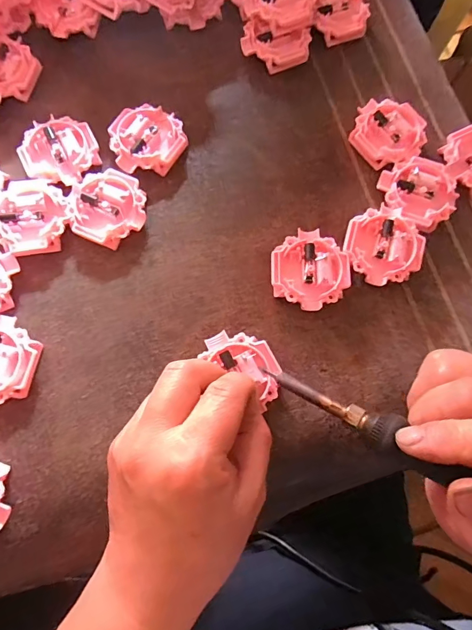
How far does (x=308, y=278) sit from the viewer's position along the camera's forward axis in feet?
0.864

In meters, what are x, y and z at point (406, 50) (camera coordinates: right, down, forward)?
(0.142, -0.220, 0.331)

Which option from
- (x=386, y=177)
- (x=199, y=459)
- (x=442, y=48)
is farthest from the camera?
(x=442, y=48)

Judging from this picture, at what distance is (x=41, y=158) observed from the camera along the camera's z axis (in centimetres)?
28.6

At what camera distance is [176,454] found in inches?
6.96

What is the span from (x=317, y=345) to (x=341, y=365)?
20 millimetres

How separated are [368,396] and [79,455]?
185 millimetres

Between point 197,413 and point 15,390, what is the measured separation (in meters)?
0.128

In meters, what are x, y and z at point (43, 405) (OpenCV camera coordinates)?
(-0.122, 0.057, 0.251)

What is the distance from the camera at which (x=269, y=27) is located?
310mm

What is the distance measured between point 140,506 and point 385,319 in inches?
7.59

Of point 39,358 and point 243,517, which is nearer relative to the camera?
point 243,517

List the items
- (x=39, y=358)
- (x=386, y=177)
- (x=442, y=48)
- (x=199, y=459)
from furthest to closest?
(x=442, y=48)
(x=386, y=177)
(x=39, y=358)
(x=199, y=459)

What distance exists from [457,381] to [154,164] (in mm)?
234

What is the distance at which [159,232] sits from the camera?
0.281m

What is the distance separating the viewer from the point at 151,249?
27.8 centimetres

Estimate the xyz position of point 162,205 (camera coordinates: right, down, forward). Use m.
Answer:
(-0.053, -0.079, 0.287)

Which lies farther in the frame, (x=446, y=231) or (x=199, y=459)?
(x=446, y=231)

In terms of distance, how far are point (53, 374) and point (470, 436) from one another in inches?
9.20

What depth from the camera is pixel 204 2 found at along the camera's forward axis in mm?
318

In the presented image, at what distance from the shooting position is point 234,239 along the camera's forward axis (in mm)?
283

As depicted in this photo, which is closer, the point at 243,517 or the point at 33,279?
the point at 243,517

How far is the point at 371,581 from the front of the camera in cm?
29.5
